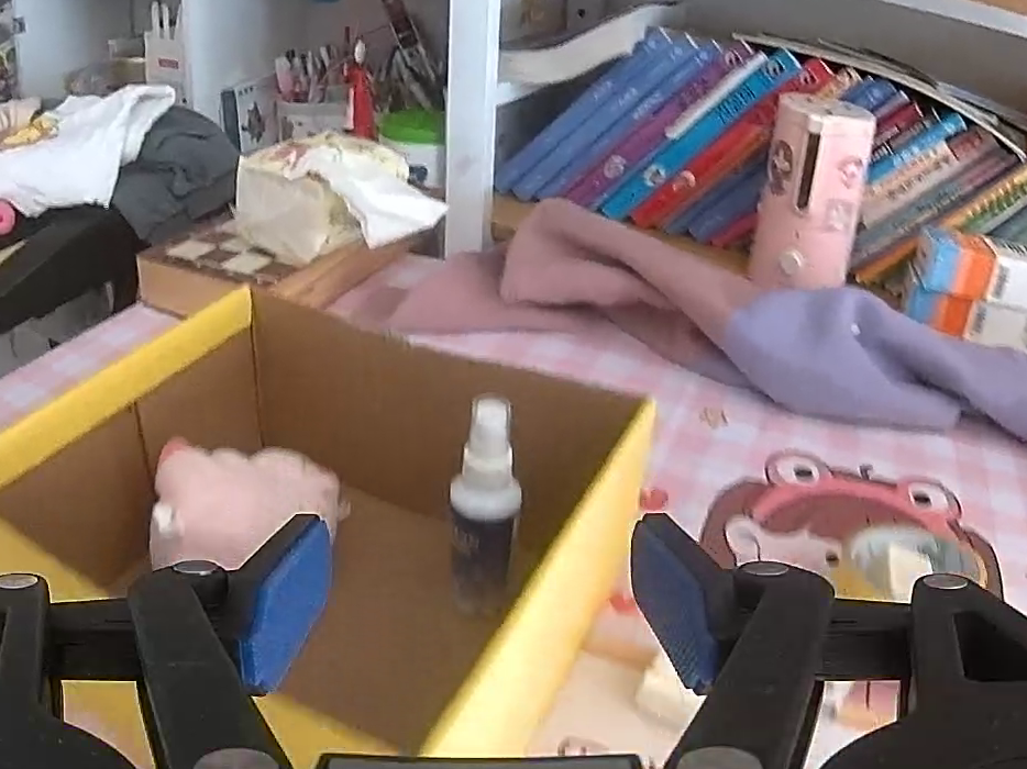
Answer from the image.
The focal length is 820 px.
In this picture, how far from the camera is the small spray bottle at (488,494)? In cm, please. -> About 35.6 centimeters.
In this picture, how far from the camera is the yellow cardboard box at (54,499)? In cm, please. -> About 34.1 centimeters.
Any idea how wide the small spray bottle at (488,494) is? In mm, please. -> About 31 millimeters.
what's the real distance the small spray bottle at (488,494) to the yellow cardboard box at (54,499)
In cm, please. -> About 20.2 centimeters.
